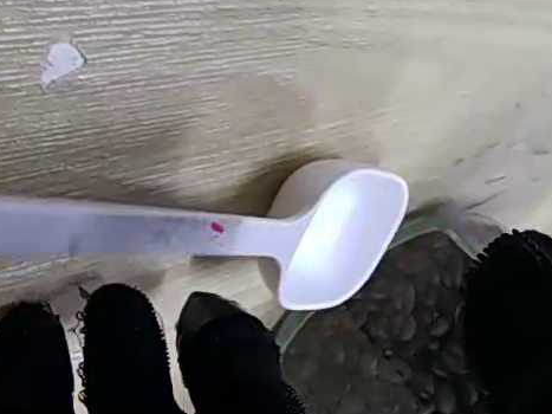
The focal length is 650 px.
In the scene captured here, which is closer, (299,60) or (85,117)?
(85,117)

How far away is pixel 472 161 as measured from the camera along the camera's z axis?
256 millimetres

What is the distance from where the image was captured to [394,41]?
0.171 meters

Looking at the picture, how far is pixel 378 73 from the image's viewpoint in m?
0.176

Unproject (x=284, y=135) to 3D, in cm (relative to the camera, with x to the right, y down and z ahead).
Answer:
(0.1, -1.8, 17.0)

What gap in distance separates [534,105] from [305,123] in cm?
12.0

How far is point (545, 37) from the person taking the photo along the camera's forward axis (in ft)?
0.721

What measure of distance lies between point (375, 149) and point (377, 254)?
0.032 meters

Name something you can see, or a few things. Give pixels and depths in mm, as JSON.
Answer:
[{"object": "spoon", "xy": [17, 225], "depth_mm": 130}]

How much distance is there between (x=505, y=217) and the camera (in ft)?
1.091

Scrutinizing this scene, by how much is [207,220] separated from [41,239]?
0.138 ft

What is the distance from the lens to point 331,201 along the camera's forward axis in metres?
0.184

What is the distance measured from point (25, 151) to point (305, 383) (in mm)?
163

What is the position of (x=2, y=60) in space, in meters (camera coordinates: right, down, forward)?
(-0.046, -0.025, 0.103)

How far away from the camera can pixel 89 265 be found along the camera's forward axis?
158mm

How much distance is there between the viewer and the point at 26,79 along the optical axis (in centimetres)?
10.9

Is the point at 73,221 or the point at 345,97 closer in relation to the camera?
the point at 73,221
